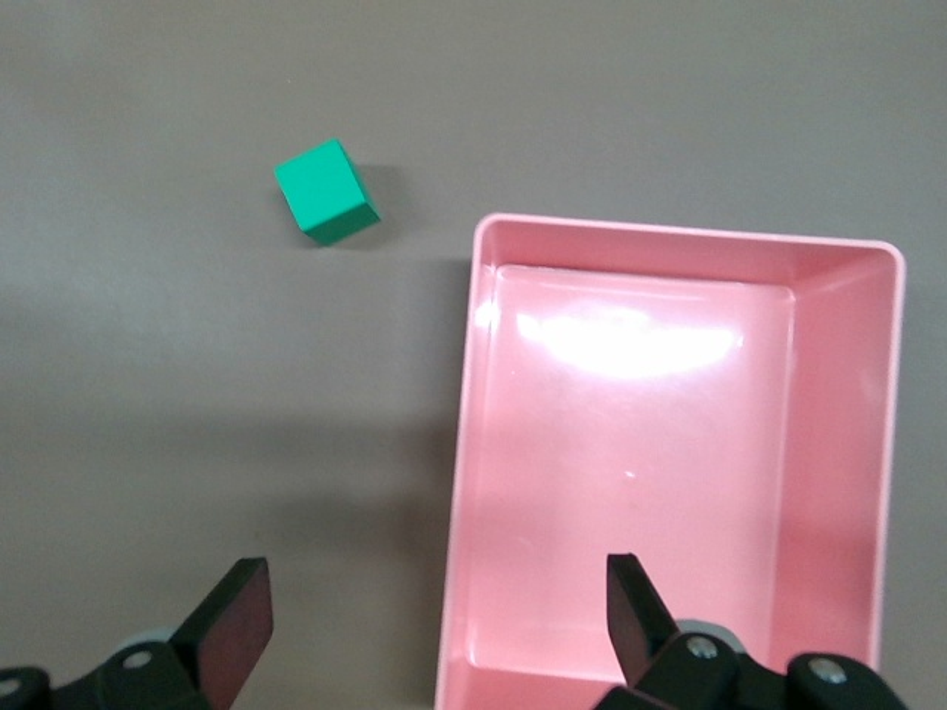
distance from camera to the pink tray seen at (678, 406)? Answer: About 417 mm
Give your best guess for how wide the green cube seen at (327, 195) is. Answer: About 50 mm
